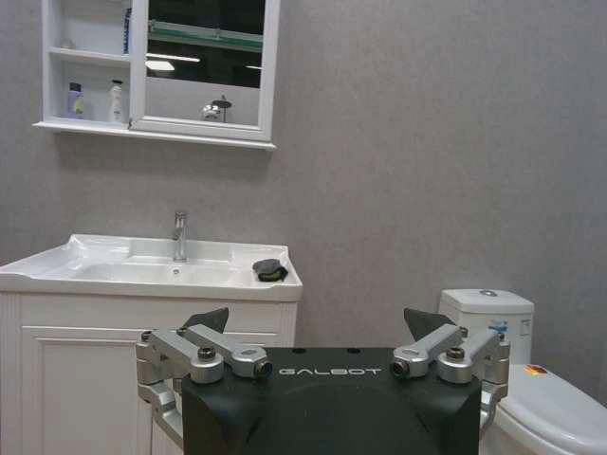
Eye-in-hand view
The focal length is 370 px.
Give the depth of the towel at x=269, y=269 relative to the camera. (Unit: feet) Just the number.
4.0
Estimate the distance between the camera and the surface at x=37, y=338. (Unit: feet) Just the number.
3.2
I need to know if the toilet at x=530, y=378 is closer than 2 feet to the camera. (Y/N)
N.
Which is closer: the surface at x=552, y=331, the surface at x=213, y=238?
surface at x=213, y=238
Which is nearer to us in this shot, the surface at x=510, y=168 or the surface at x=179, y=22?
surface at x=179, y=22
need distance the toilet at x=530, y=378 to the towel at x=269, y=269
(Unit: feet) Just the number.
3.4
